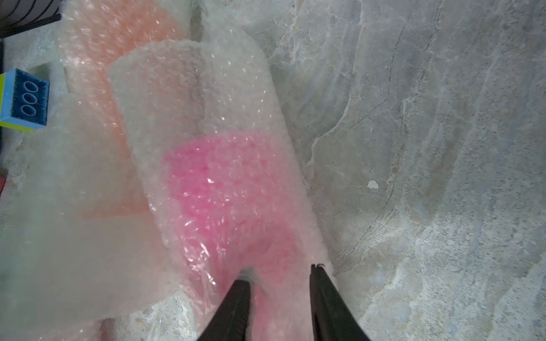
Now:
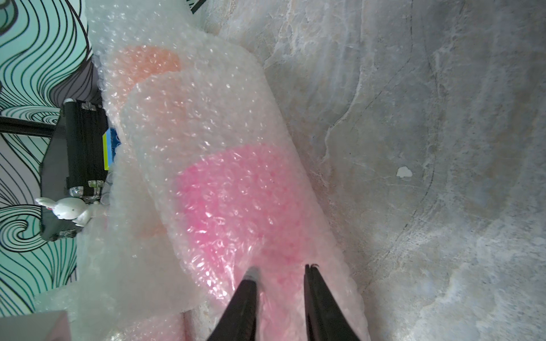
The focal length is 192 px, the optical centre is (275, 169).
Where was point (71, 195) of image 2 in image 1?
out of view
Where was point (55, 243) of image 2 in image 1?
out of view
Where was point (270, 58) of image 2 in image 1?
[268, 59]
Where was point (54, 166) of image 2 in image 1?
out of view
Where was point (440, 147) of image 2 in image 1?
[399, 170]
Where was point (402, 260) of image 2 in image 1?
[364, 255]
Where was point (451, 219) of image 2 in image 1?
[401, 224]
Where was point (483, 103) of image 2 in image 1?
[428, 144]
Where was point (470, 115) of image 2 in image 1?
[420, 151]
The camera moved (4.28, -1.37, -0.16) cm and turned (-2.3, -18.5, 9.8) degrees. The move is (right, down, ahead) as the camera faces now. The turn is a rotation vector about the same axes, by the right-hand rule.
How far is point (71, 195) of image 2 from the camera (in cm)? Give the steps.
Same point in image 1: out of view, so can't triangulate
Depth ≈ 34.8 cm
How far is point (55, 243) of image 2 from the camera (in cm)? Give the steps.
Same point in image 1: out of view, so can't triangulate
Depth ≈ 56.0 cm
